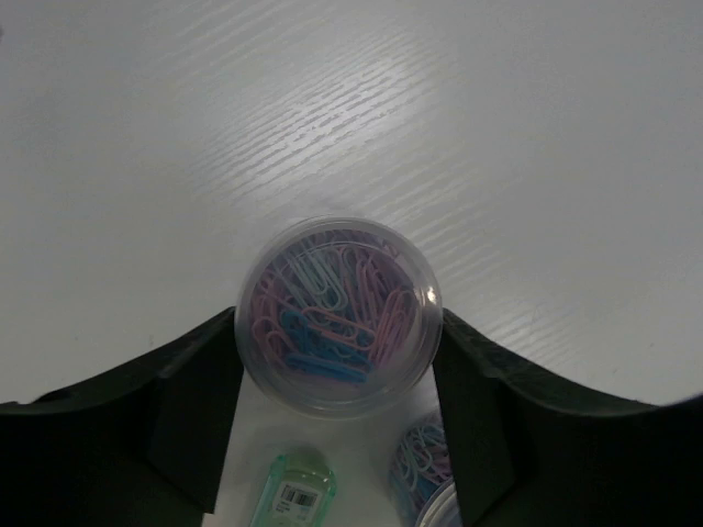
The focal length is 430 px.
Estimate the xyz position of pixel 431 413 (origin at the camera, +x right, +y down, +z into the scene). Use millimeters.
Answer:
(31, 59, 175)

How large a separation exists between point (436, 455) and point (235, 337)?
0.085 metres

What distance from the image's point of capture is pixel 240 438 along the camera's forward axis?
0.167 metres

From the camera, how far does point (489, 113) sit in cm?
16.8

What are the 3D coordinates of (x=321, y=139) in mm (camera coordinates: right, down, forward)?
(-12, -49, 161)

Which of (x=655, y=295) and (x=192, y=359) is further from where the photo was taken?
(x=655, y=295)

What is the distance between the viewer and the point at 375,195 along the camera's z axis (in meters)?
0.165

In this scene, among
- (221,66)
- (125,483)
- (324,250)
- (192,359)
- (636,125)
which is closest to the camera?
(125,483)

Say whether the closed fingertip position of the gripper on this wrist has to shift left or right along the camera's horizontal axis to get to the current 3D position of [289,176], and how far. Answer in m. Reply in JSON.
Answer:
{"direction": "left", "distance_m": 0.019}

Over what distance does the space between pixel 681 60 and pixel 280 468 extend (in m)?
0.230

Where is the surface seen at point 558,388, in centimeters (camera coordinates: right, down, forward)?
(3.7, 2.2, 7.8)

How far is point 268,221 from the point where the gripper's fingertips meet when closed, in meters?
0.045

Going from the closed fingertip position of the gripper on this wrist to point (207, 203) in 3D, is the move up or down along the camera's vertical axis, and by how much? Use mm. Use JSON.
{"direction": "up", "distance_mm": 41}

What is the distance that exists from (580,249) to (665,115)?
66 mm

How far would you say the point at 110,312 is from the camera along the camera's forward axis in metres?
0.157

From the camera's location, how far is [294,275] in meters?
0.130

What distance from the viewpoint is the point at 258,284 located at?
0.131 m

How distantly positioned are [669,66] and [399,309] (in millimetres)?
157

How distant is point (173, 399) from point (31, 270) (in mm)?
105

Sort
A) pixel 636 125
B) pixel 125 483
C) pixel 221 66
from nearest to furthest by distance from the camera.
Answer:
pixel 125 483 → pixel 221 66 → pixel 636 125

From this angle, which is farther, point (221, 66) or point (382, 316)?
point (221, 66)

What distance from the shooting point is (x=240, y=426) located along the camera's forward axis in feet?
0.546

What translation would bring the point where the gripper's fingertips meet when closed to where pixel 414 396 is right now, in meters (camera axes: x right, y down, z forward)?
(0.030, 0.035, 0.024)

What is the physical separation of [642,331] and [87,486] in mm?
203

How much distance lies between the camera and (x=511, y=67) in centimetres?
16.8

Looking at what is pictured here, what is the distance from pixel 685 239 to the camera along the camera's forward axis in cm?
18.2

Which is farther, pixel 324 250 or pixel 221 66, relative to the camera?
pixel 221 66
